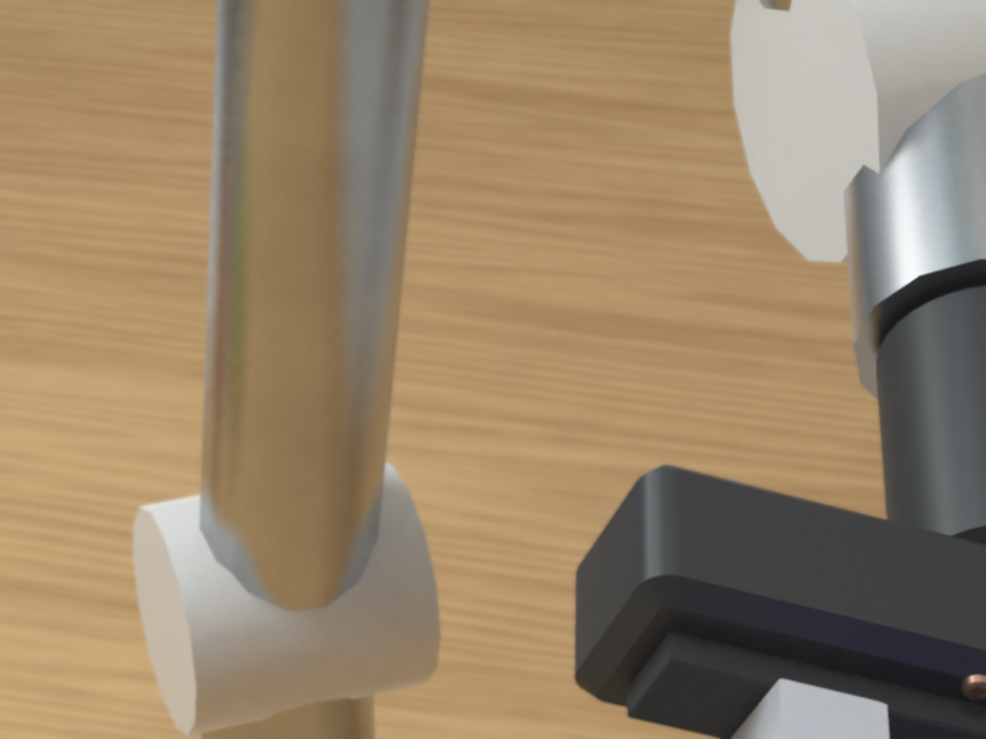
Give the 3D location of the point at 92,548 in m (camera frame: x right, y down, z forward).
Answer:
(-0.140, 0.063, 1.047)

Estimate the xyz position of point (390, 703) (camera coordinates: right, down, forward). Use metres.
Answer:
(-0.033, 0.109, 0.972)

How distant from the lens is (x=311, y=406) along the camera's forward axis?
744 millimetres

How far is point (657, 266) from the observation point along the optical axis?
1.226 m

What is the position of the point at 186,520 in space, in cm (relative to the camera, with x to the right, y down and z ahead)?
(-8.3, 4.1, 80.4)

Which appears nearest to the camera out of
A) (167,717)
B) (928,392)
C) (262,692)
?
(928,392)

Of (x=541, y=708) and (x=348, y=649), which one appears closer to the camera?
(x=348, y=649)

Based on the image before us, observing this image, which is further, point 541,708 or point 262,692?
point 541,708

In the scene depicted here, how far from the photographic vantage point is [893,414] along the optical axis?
51.4 centimetres

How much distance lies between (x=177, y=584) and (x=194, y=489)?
0.291 metres

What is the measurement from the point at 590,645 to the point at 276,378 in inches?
11.07

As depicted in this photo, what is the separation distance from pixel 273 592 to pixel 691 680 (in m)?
0.347

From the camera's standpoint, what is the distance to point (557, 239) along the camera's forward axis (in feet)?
4.084

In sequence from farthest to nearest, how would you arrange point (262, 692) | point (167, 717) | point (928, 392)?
point (167, 717)
point (262, 692)
point (928, 392)

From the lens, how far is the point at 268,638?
0.795 meters

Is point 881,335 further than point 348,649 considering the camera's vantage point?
No

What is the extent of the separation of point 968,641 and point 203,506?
36.0cm

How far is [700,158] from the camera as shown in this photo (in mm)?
1310

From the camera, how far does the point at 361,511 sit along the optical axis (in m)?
0.782

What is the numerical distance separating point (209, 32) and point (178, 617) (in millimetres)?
663

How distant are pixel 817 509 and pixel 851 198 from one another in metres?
0.098

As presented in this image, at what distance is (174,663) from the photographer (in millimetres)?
813

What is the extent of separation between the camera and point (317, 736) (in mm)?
825
